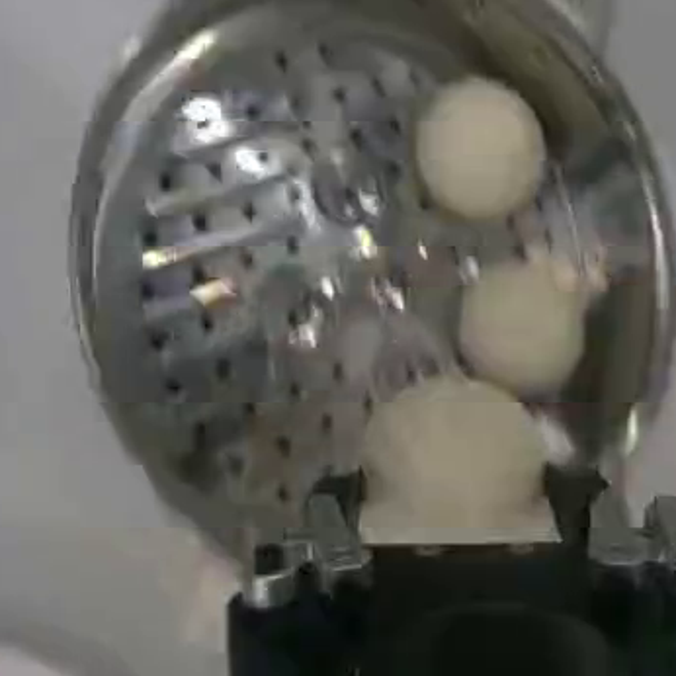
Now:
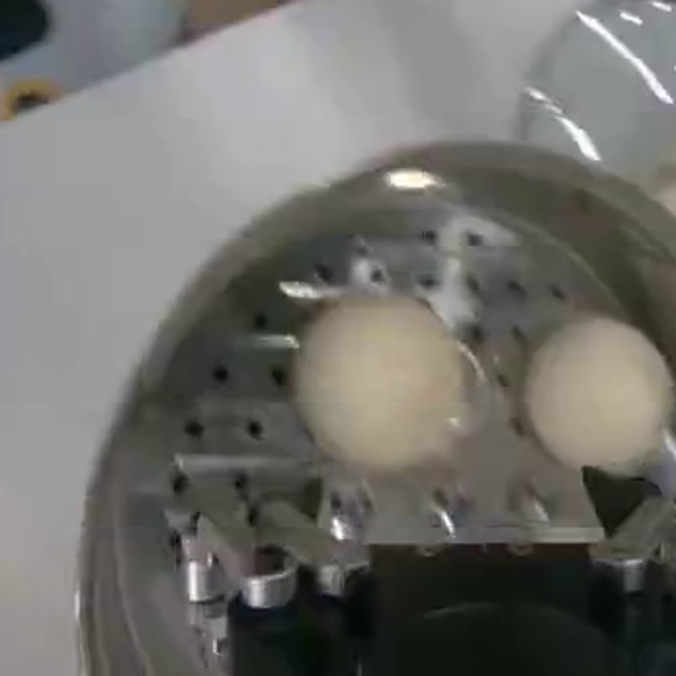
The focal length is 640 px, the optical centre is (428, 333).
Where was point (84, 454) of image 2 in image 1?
[69, 391]
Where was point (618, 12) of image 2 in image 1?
out of view
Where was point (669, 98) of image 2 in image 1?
out of view
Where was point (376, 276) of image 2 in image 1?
[251, 114]
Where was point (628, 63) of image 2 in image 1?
out of view
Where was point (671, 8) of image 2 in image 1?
out of view
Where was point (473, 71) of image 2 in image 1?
out of view
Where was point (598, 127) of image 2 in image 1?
out of view
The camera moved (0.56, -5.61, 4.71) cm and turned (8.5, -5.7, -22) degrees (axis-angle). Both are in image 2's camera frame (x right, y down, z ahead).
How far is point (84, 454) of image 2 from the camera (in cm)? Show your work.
In image 1: (69, 391)
Lens distortion: small
With the camera's turn undone = (69, 391) rotated by (-8.5, 5.7, 22) degrees = (131, 358)
Parallax in y = 358 - 454 = -96 px
Pixels from centre = 358 - 333 = 25 px
Depth = (focal length * move down - pixels from centre * move ahead) / parallax = (640 * (-5.61) - 25 * 4.71) / (-96) = (-3590.4 - 117.75) / (-96) = -3708.15 / (-96) = 38.6 cm
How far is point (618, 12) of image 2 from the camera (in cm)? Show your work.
In image 1: out of view, so can't triangulate
Depth: about 55.0 cm
